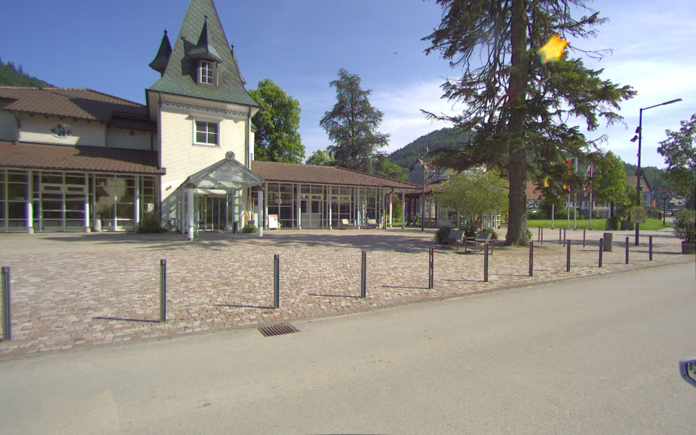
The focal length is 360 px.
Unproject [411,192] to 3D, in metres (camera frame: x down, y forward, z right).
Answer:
(-2.69, 36.08, 6.13)

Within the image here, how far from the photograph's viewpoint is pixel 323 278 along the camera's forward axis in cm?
825

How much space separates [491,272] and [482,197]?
16.5 meters

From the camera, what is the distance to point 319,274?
339 inches

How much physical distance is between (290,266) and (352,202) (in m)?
19.2

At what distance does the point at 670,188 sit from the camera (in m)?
20.2

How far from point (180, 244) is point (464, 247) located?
11.2 metres

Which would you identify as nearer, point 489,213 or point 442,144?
point 442,144

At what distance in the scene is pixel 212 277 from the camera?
809 centimetres

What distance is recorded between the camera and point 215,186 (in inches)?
812

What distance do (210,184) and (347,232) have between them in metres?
8.28

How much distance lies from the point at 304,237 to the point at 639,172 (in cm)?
1821

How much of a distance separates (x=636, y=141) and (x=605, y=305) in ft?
58.3

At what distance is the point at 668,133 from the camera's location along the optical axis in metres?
19.7

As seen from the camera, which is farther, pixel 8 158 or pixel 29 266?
pixel 8 158

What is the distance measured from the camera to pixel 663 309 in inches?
233

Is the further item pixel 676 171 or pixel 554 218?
pixel 554 218

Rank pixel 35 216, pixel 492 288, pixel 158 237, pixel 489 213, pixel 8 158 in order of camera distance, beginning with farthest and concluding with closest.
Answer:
1. pixel 489 213
2. pixel 35 216
3. pixel 8 158
4. pixel 158 237
5. pixel 492 288

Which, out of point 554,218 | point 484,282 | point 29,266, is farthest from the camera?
point 554,218

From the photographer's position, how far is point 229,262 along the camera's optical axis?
1004 cm

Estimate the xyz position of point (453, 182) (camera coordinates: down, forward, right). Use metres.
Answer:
(-2.76, 27.34, 7.89)

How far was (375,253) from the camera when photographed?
40.3ft

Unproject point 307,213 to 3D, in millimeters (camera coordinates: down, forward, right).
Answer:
(-473, 26995, -3255)
